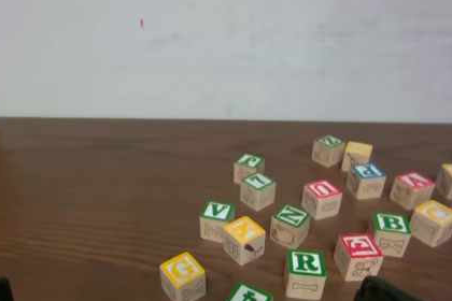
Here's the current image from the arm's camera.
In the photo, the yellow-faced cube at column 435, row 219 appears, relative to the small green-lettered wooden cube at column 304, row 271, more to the right.
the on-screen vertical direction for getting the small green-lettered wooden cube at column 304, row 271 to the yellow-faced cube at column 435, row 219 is up
